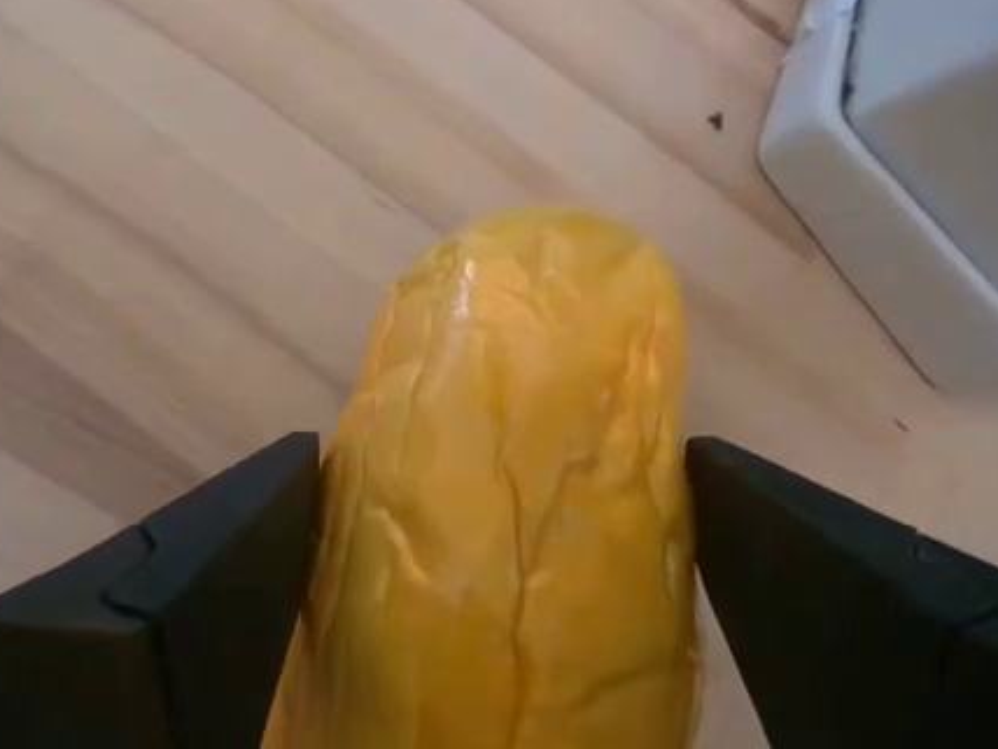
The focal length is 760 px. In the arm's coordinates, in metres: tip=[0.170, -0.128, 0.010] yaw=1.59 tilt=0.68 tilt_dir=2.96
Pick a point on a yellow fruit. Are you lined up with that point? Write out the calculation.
Yellow fruit: pixel (381, 491)
Spot straight below the gripper: (515, 462)
Error right in the image ≈ -0.020 m
Error up in the image ≈ -0.006 m
Image right, in the arm's axes = (cos(yaw), sin(yaw)) = (cos(1.59), sin(1.59)) = (-0.019, 1.000)
Image up, in the arm's axes = (-sin(yaw), cos(yaw)) = (-1.000, -0.019)
Move = error right · image right + error up · image up = -0.020 · (-0.019, 1.000) + (-0.006) · (-1.000, -0.019) = (0.006, -0.020) m
Goal = tip + move = (0.170, -0.128) + (0.006, -0.020) = (0.176, -0.148) m
Distance to move = √(0.006² + (-0.020)²) = 0.021 m
Lined up (within 0.02 m)? 0.021 ≥ 0.02, so no
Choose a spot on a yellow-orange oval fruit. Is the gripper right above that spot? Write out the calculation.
Yellow-orange oval fruit: pixel (509, 446)
Spot straight below the gripper: (515, 462)
Error right in the image ≈ -0.005 m
Error up in the image ≈ -0.001 m
Image right, in the arm's axes = (cos(yaw), sin(yaw)) = (cos(1.59), sin(1.59)) = (-0.019, 1.000)
Image up, in the arm's axes = (-sin(yaw), cos(yaw)) = (-1.000, -0.019)
Move = error right · image right + error up · image up = -0.005 · (-0.019, 1.000) + (-0.001) · (-1.000, -0.019) = (0.001, -0.005) m
Goal = tip + move = (0.170, -0.128) + (0.001, -0.005) = (0.171, -0.133) m
Distance to move = √(0.001² + (-0.005)²) = 0.005 m
Lined up (within 0.02 m)? 0.005 < 0.02, so yes
